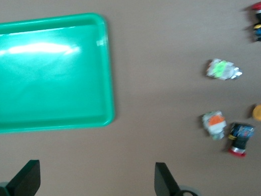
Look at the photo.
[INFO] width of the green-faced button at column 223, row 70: 40 mm
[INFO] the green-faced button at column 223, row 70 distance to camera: 416 mm
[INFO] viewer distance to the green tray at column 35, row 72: 458 mm
